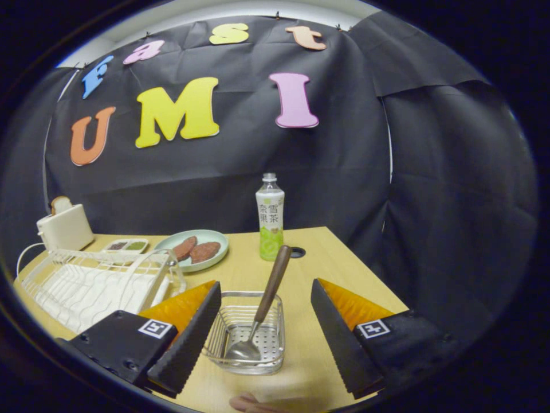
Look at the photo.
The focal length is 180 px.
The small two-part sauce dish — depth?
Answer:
Approximately 0.427 m.
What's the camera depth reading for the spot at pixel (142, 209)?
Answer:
Approximately 0.592 m.
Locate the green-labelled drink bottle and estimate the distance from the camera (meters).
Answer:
(270, 218), 0.368 m
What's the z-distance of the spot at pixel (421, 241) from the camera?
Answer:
Approximately 0.517 m.
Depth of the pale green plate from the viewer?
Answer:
Approximately 0.496 m.
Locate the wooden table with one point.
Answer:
(337, 269)
